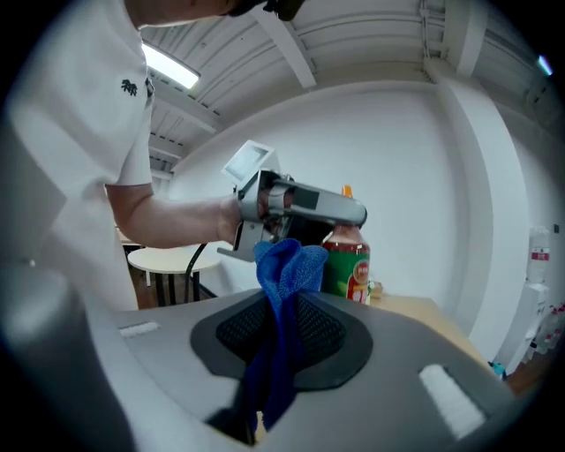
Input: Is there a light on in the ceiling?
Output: Yes, there is.
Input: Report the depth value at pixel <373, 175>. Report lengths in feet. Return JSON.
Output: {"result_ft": 2.8}
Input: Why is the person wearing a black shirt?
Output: The shirt is actually white.
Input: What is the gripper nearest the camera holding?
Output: A blue cloth.
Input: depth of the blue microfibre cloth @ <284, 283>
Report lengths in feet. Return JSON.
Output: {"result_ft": 0.3}
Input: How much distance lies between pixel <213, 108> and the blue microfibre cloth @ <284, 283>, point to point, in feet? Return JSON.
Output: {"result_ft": 9.1}
